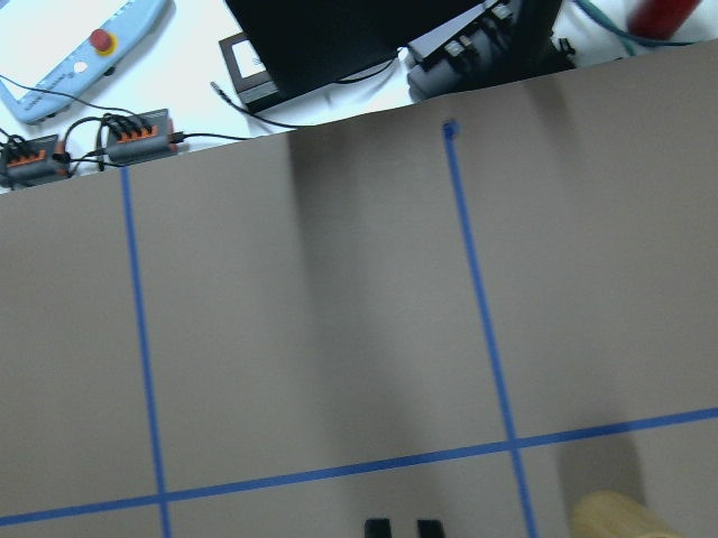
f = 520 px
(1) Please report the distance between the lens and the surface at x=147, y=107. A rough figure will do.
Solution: About 766 millimeters.
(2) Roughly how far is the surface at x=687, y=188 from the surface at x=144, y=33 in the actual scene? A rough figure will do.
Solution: About 757 millimeters.
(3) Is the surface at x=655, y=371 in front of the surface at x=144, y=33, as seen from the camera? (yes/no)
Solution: Yes.
